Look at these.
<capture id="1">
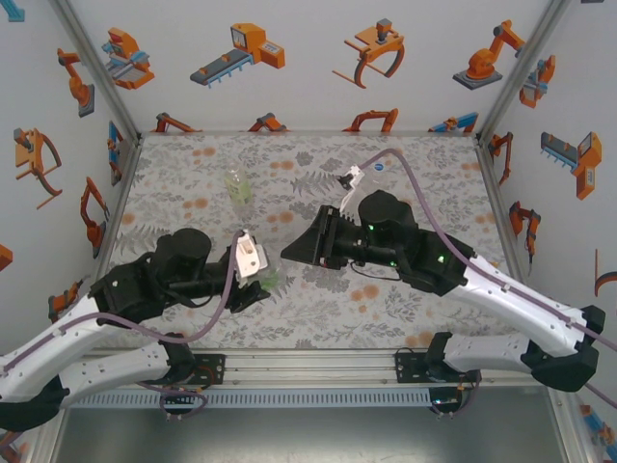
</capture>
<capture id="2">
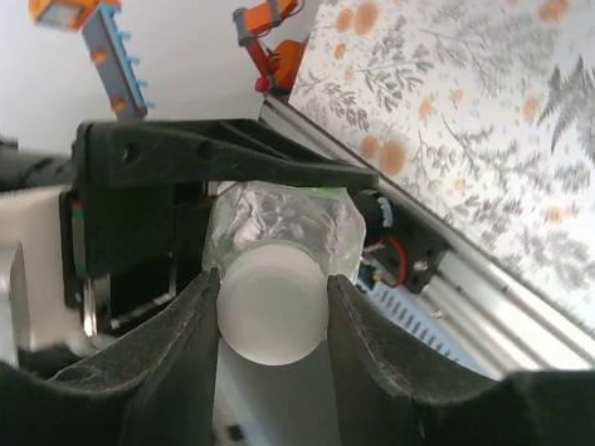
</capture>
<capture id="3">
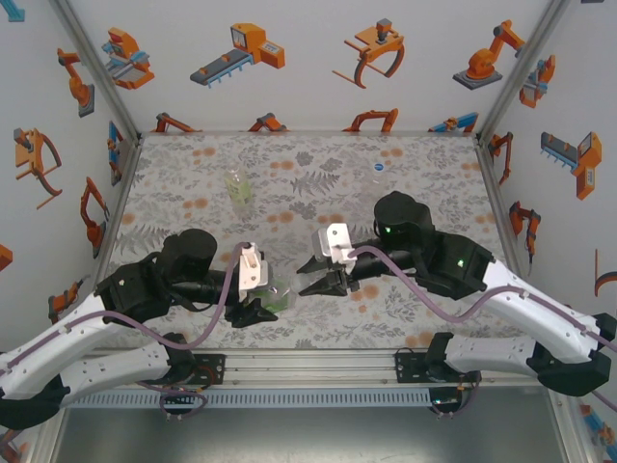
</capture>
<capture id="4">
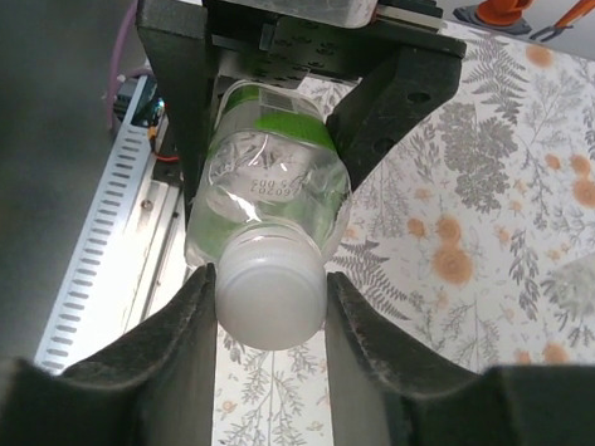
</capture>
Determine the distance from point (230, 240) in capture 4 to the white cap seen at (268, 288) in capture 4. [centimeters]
Around 2.1 cm.
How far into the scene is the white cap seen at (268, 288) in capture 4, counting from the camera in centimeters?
13.8 cm, roughly.
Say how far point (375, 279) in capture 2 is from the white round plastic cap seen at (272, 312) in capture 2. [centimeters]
I'd say 46.0 cm.
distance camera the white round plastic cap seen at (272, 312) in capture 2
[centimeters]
Close to 13.7 cm.
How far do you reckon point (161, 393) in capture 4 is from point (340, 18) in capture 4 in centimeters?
8.2 cm
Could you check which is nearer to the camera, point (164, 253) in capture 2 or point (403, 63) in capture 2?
Pretty sure it's point (164, 253) in capture 2.
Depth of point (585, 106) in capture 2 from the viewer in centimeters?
It's about 39.7 cm away.
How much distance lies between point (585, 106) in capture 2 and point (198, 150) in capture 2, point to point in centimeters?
They're about 34.2 cm apart.
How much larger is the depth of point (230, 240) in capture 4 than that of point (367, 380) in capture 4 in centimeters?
About 7.2 cm further away.
